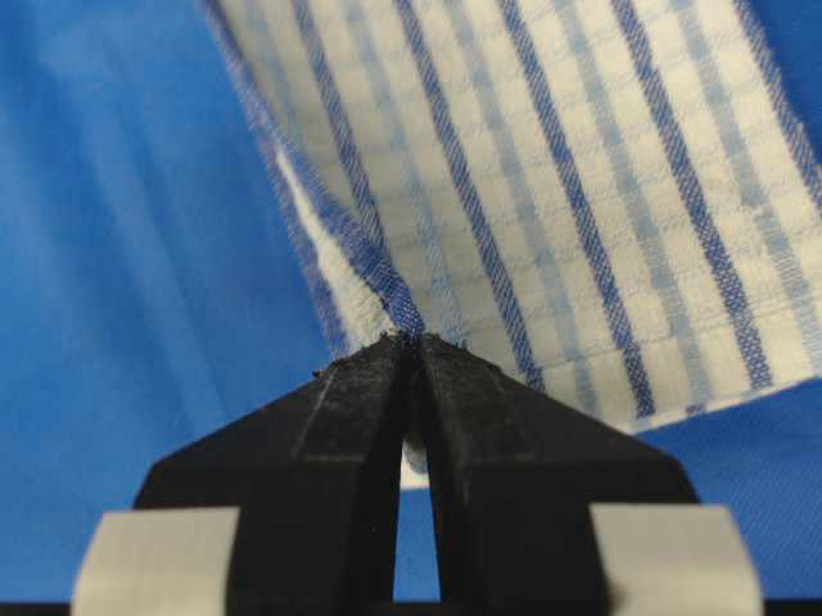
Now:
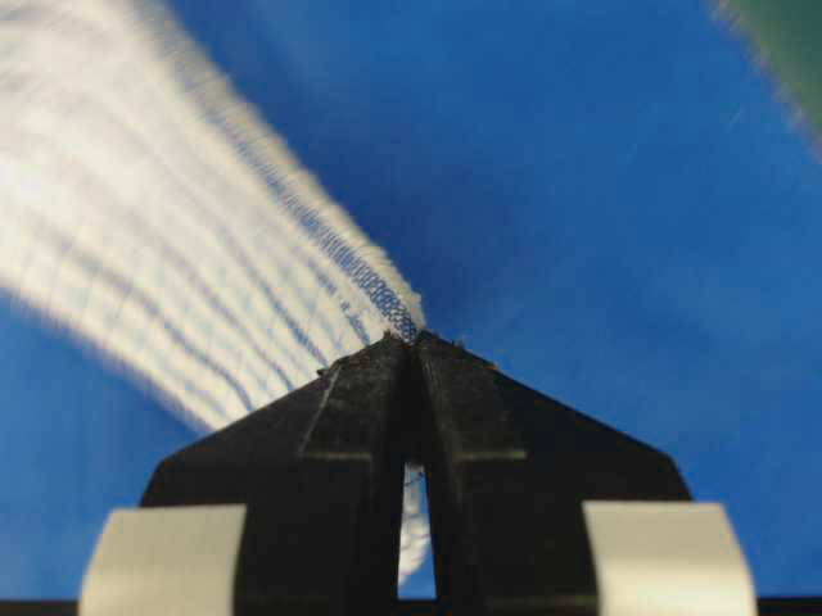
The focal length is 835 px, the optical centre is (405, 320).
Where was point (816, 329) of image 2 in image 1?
out of view
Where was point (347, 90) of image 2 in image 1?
out of view
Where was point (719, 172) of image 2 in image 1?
out of view
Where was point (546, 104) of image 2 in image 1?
out of view
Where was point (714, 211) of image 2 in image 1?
out of view
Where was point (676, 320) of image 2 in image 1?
out of view
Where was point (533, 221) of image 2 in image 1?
out of view
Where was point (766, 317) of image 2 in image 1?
out of view
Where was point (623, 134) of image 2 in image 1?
out of view
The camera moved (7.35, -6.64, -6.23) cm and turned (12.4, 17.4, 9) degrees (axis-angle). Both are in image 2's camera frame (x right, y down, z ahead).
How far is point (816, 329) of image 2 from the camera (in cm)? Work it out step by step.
In image 1: out of view, so can't triangulate
Depth ≈ 32.3 cm
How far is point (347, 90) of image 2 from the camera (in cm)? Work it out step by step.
In image 1: out of view, so can't triangulate
Depth ≈ 33.4 cm
